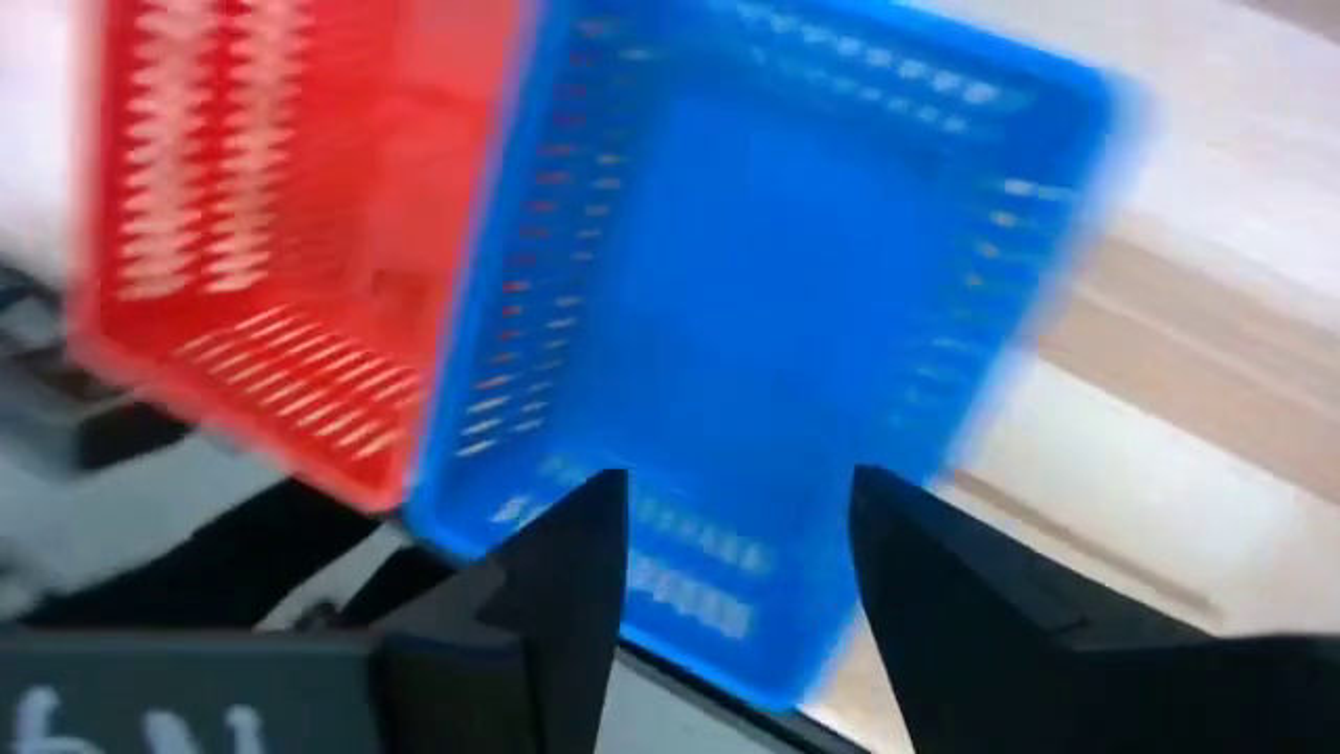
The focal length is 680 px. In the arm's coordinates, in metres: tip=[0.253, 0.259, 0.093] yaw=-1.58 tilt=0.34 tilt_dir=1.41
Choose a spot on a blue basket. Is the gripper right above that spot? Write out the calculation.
Blue basket: pixel (792, 168)
Where the gripper would land: (821, 348)
Gap right in the image: about -0.012 m
Gap up in the image: about 0.049 m
Image right, in the arm's axes = (cos(yaw), sin(yaw)) = (cos(-1.58), sin(-1.58)) = (-0.009, -1.000)
Image up, in the arm's axes = (-sin(yaw), cos(yaw)) = (1.000, -0.009)
Move = gap right * image right + gap up * image up = -0.012 * (-0.009, -1.000) + 0.049 * (1.000, -0.009) = (0.049, 0.012) m
New position = tip + move = (0.253, 0.259) + (0.049, 0.012) = (0.302, 0.271) m
Distance to move = sqrt(0.049^2 + 0.012^2) = 0.050 m
Lined up (within 0.02 m)? 0.050 >= 0.02, so no
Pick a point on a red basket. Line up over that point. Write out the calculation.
Red basket: pixel (300, 112)
Where the gripper would land: (821, 348)
Gap right in the image: about -0.182 m
Gap up in the image: about 0.067 m
Image right, in the arm's axes = (cos(yaw), sin(yaw)) = (cos(-1.58), sin(-1.58)) = (-0.009, -1.000)
Image up, in the arm's axes = (-sin(yaw), cos(yaw)) = (1.000, -0.009)
Move = gap right * image right + gap up * image up = -0.182 * (-0.009, -1.000) + 0.067 * (1.000, -0.009) = (0.069, 0.181) m
New position = tip + move = (0.253, 0.259) + (0.069, 0.181) = (0.322, 0.440) m
Distance to move = sqrt(0.069^2 + 0.181^2) = 0.194 m
Lined up before moving (within 0.02 m)? 0.194 >= 0.02, so no
